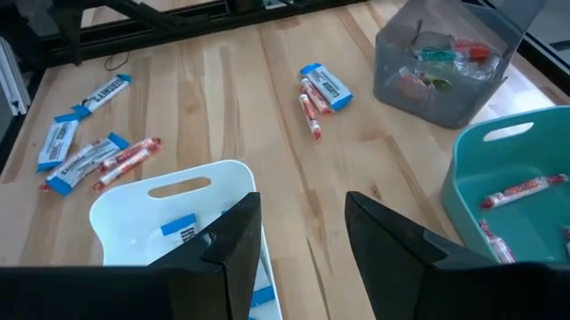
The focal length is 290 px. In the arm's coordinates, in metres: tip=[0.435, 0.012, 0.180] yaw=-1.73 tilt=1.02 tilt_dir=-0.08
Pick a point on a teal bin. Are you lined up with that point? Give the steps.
Teal bin: at (493, 164)
Where the gripper would land if lowered vertically: (323, 304)
Offset right in the picture: about 0.183 m
Offset up in the picture: about 0.121 m
Picture right, in the arm's axes = (cos(yaw), sin(yaw)) = (cos(-1.73), sin(-1.73)) = (-0.159, -0.987)
Picture up, in the arm's axes = (-sin(yaw), cos(yaw)) = (0.987, -0.159)
Move = offset right * picture right + offset up * picture up = 0.183 * (-0.159, -0.987) + 0.121 * (0.987, -0.159) = (0.090, -0.200) m
Target = tip + move = (0.435, 0.012) + (0.090, -0.200) = (0.525, -0.188) m
Distance to move = sqrt(0.090^2 + (-0.200)^2) = 0.219 m
Lined up (within 0.02 m)? 0.219 >= 0.02, so no
